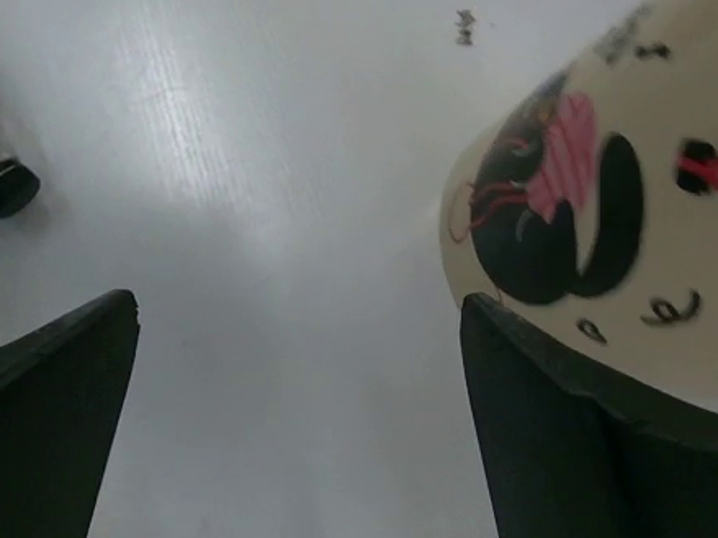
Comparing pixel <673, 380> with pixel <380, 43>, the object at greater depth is pixel <380, 43>.
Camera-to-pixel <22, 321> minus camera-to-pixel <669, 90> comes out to 12 centimetres.
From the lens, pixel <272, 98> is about 41 centimetres away.
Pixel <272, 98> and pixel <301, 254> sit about 10 centimetres from each other.
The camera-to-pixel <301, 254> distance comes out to 40 centimetres.
